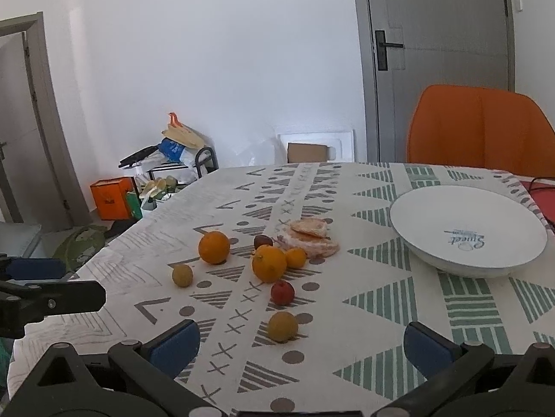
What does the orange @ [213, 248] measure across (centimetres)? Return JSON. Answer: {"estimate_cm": 3.9}
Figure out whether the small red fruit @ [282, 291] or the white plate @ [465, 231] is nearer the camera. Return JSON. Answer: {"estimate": "small red fruit"}
